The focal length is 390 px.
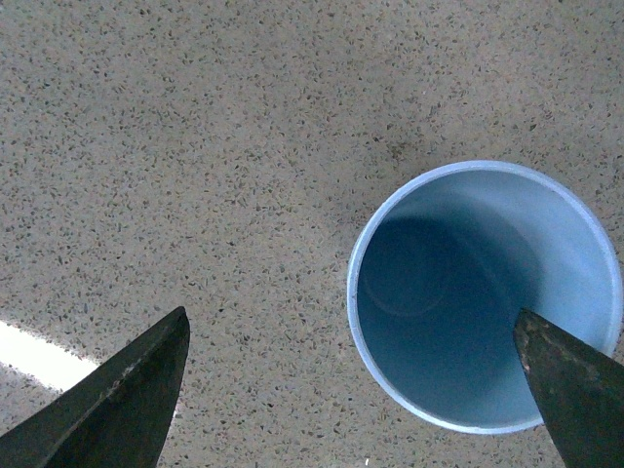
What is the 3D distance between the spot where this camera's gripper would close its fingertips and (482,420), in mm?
50

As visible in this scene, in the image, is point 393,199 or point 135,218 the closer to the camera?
point 393,199

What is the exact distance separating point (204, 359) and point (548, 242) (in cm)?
17.3

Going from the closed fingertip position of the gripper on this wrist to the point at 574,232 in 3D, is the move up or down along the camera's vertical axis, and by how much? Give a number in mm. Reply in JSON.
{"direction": "up", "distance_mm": 24}

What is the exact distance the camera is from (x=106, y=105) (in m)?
0.219

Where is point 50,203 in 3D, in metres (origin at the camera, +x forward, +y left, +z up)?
(0.216, 0.147, 0.020)

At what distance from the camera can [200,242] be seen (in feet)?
0.701

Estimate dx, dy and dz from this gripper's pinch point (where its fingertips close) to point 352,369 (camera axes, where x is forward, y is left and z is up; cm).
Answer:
(10.8, -1.3, -4.8)

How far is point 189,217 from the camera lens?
0.214 meters

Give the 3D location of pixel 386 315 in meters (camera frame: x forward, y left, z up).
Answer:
(0.209, -0.040, -0.041)

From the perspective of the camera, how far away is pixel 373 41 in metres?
0.220

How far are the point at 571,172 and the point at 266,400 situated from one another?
21.0cm

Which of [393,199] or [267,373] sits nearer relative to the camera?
[393,199]

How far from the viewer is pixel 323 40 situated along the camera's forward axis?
21.9 centimetres

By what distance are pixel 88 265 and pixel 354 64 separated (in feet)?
0.612

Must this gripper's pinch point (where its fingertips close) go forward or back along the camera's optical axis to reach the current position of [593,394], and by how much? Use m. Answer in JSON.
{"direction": "back", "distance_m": 0.026}

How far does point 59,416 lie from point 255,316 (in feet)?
0.490

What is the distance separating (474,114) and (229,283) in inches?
6.50

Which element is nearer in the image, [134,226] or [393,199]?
[393,199]

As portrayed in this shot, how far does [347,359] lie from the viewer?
210mm

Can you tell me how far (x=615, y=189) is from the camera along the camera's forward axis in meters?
0.213

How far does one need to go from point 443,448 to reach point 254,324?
0.121m

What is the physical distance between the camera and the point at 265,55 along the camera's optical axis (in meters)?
0.219

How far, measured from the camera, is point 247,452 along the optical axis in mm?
210

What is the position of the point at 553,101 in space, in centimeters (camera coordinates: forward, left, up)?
(21.7, -13.6, 7.8)
